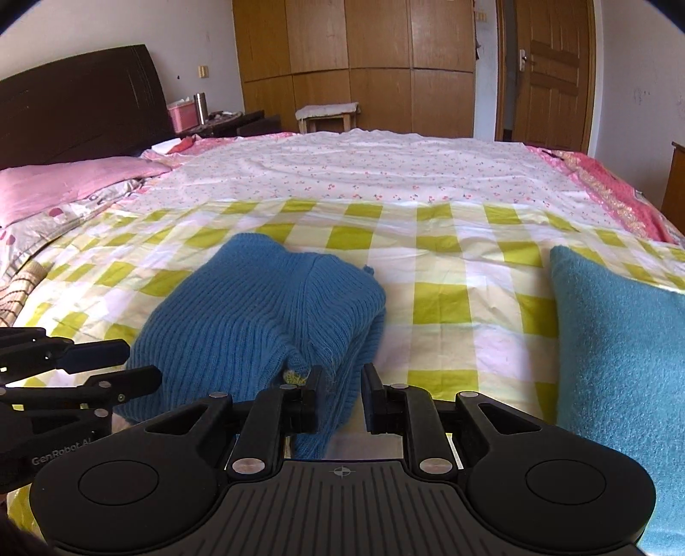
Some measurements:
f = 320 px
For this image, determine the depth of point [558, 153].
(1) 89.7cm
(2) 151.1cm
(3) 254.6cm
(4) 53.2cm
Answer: 1
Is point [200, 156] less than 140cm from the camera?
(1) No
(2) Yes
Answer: 2
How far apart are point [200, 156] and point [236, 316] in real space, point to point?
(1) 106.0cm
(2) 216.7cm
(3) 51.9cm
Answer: 1
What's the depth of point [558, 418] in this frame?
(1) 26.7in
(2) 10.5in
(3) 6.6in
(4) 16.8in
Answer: 3
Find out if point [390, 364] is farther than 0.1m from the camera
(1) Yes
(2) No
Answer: 1
